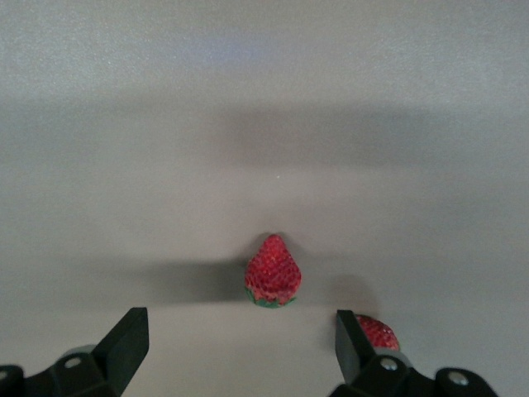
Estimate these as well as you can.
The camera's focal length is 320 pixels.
how far is the strawberry at (273, 277) off the gripper centerline, left or right? right: 0.6 inches
To have my jaws aim straight at the strawberry at (273, 277), which way in my camera view: up or down? up
